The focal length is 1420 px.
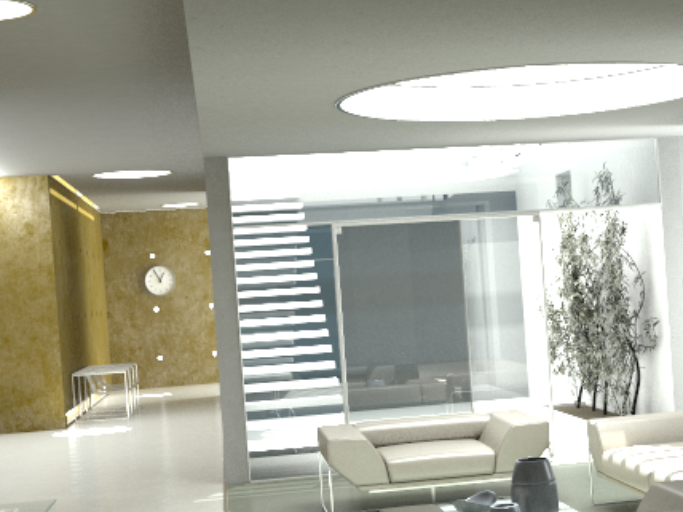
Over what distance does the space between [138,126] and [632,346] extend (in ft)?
17.7

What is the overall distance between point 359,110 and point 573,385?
6.33 m

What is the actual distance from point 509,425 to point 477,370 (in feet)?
8.80

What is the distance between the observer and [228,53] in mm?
6986

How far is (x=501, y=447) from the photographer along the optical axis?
30.4 ft

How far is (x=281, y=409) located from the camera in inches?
468

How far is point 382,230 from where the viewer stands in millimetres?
11970

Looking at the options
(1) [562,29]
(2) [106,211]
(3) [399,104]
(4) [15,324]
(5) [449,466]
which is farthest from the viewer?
(2) [106,211]

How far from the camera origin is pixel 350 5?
5972 millimetres

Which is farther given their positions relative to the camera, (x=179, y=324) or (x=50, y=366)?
(x=179, y=324)

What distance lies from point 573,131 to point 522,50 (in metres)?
4.23

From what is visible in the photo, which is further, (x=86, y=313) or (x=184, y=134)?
(x=86, y=313)

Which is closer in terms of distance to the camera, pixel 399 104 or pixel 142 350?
pixel 399 104

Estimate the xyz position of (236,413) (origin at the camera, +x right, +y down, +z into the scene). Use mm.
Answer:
(-856, 1310, 11858)

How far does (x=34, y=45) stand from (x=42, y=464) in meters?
5.94

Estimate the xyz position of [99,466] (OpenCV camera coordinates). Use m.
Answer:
(-2.31, 2.04, 13.95)

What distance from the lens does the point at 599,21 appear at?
6593mm

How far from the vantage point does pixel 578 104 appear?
33.2 feet

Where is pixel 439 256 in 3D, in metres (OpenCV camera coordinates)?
(0.83, 0.00, 12.00)

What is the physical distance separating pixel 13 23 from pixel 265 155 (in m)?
3.26

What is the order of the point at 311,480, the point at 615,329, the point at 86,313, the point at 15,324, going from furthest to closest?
the point at 86,313, the point at 15,324, the point at 615,329, the point at 311,480

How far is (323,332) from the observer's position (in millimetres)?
11943

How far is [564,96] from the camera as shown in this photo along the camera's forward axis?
33.3 ft
